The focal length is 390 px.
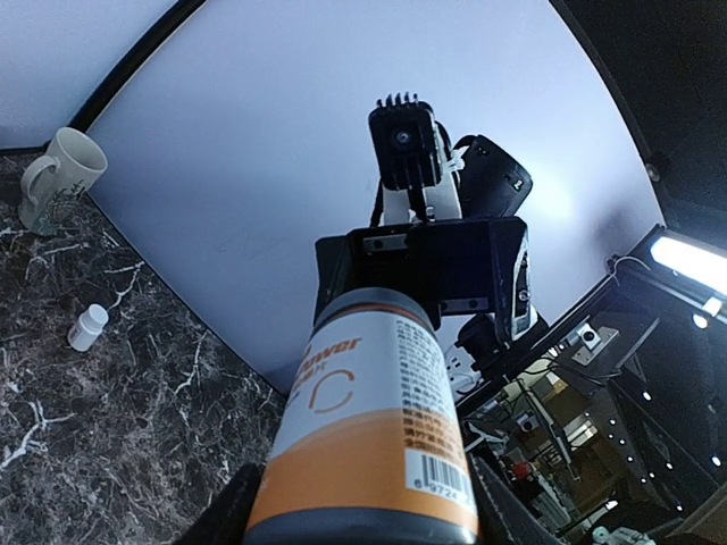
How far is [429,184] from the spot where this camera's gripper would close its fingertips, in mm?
167

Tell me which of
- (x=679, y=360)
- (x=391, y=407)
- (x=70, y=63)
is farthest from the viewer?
(x=679, y=360)

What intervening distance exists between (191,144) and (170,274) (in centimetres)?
26.0

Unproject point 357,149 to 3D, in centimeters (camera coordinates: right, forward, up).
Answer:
(0.7, 67.8, 22.5)

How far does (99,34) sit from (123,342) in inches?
19.65

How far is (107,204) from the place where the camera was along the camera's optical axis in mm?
676

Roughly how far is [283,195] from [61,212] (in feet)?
1.270

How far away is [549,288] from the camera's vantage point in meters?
0.778

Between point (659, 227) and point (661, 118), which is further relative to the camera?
point (661, 118)

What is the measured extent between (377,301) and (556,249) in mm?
748

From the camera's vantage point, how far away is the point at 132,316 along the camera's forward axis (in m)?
0.524

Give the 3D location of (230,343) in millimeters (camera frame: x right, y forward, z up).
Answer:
(-258, 781, -145)

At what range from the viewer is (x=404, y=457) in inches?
2.69

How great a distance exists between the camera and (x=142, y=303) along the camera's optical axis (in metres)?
0.565

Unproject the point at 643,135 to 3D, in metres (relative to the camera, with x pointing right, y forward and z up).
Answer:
(2.244, 2.307, 1.073)

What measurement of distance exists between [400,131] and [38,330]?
1.462 ft

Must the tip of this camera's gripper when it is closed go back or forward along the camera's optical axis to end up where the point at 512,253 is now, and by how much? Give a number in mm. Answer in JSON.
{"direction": "forward", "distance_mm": 92}

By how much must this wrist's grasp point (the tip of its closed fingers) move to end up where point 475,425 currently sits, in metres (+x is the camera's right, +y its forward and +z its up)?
(0.289, 0.765, -0.307)

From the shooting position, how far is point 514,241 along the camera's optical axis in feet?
0.629

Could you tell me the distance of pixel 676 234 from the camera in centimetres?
57.3

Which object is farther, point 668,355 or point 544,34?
point 668,355

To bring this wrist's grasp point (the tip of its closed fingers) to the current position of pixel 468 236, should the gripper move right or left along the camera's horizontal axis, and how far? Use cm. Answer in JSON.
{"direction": "right", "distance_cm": 6.5}

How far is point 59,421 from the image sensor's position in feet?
1.004

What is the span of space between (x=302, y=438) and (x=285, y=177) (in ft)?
2.148

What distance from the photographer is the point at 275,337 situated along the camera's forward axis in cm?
78.4

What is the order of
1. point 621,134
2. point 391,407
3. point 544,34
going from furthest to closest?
1. point 621,134
2. point 544,34
3. point 391,407

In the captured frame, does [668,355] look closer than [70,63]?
No
